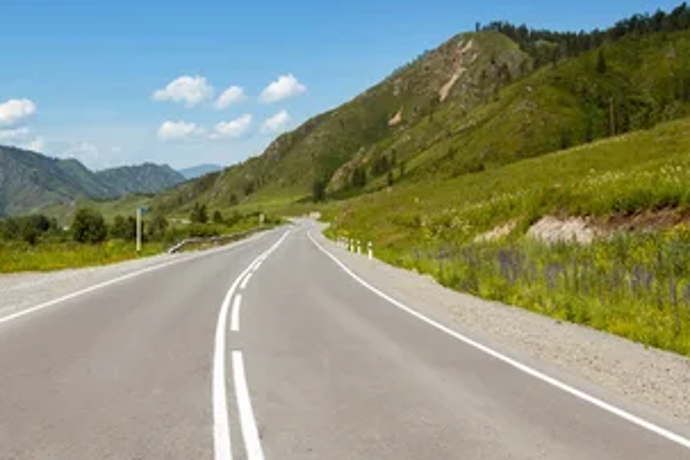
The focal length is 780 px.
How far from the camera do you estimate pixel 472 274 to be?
80.6 feet

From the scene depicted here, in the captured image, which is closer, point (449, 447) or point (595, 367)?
point (449, 447)

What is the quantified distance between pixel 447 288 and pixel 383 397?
16.0 meters

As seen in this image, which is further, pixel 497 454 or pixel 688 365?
pixel 688 365

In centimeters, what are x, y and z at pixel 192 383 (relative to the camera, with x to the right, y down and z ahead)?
(-177, 178, 881)

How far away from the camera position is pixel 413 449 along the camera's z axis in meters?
6.51

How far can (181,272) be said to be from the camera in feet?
98.8

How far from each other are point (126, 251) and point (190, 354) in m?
38.5

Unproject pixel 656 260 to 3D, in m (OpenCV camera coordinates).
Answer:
(7.50, 0.76, 20.25)

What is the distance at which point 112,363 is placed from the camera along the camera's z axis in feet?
32.2

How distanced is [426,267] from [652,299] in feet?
47.0

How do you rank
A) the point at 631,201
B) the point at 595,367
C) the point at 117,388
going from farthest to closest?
1. the point at 631,201
2. the point at 595,367
3. the point at 117,388

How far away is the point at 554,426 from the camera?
7.60m

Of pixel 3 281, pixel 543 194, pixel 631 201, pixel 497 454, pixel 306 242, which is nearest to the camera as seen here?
pixel 497 454

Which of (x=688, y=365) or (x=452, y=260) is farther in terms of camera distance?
(x=452, y=260)

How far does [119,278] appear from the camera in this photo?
2561cm

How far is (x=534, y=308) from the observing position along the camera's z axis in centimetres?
1850

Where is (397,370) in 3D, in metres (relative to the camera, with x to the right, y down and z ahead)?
(0.64, 1.81, 10.24)

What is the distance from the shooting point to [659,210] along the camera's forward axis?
112ft

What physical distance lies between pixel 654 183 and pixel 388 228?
38345 millimetres

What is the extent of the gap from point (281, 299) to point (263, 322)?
188 inches

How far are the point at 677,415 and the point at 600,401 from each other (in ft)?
2.48

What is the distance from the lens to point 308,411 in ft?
25.5
